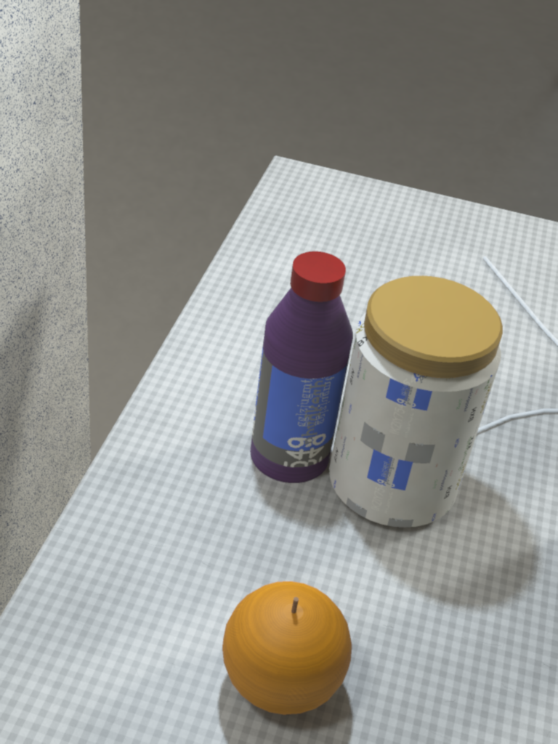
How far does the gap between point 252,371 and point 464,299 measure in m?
0.195

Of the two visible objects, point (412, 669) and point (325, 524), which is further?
point (325, 524)

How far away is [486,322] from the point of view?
1.874 feet

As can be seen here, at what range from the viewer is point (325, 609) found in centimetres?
51.6

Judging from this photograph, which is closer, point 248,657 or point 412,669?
point 248,657

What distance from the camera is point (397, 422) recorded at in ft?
1.885

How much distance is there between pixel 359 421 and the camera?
0.594 meters

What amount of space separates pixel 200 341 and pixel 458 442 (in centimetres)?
23.4

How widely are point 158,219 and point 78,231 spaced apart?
1.344 metres

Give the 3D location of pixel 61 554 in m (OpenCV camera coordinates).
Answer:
(-0.125, 0.105, 0.595)

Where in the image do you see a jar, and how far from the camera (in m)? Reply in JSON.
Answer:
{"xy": [414, 399], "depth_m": 0.560}

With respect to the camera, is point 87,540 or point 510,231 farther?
point 510,231

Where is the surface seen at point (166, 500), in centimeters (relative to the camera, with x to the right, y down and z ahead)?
(-6.9, 7.9, 63.3)

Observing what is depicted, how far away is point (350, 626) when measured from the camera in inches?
22.76

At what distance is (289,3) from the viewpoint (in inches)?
135.04

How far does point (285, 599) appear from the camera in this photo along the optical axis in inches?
20.23

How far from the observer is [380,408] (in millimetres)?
576

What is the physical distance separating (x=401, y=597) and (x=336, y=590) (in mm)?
38
